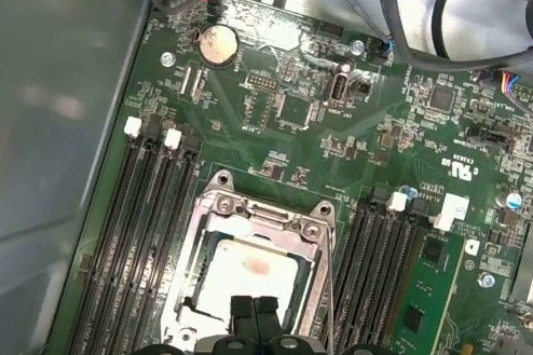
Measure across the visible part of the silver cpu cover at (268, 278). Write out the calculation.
True size: about 7.6 cm
Endpoints: (180, 253), (321, 294)
Apparent size = sqrt((321 - 180)^2 + (294 - 253)^2) = 147 px
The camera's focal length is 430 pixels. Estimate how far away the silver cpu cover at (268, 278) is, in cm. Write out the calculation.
Depth = focal length * true size / apparent size = 430 * 7.6 / 147 = 22.2 cm
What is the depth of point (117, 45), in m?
0.201
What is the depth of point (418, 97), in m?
0.228
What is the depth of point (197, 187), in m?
0.224
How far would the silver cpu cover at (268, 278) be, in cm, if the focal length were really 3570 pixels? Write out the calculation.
Depth = focal length * true size / apparent size = 3570 * 7.6 / 147 = 184.6 cm
